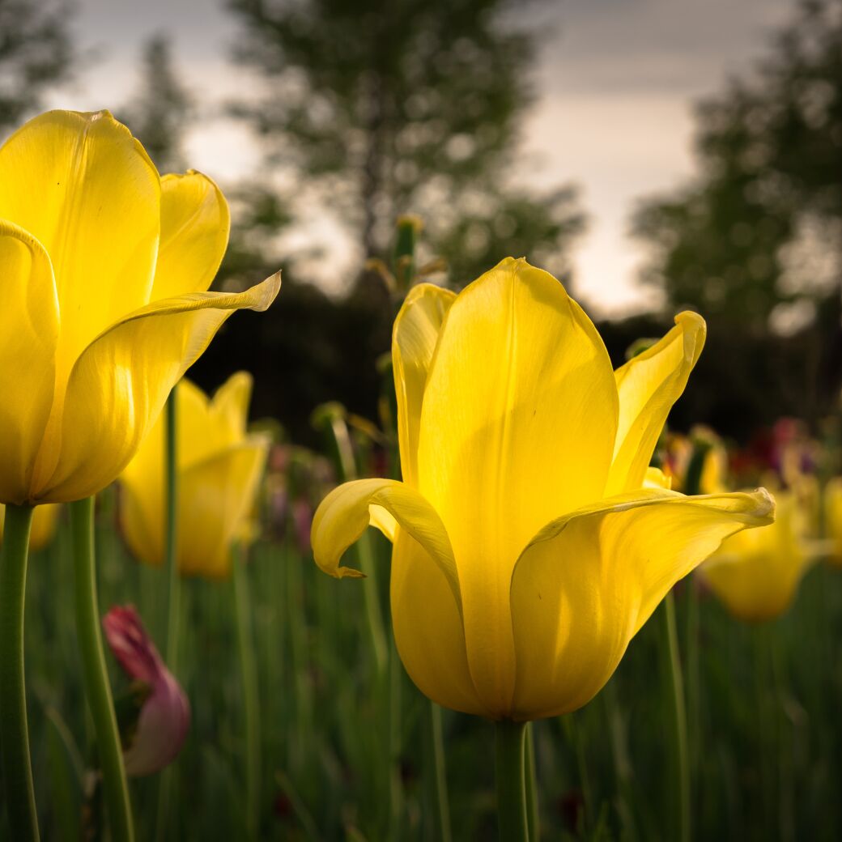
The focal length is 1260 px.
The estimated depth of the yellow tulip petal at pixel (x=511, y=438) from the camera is 24 cm.
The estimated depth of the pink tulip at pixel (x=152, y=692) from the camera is 32 cm.
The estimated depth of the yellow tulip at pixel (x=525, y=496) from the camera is 24 cm.
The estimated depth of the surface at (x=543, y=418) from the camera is 24 cm.
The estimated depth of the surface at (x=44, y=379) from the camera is 24 cm.
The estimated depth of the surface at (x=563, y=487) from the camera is 24 cm.
